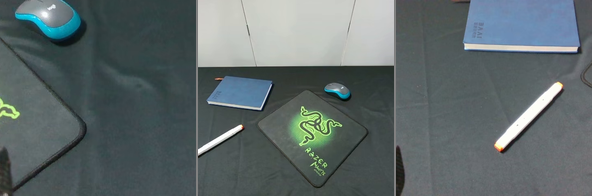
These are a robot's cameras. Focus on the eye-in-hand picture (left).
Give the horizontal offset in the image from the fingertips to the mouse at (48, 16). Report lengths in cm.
11.5 cm left
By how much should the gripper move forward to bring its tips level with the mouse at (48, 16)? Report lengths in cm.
approximately 36.0 cm
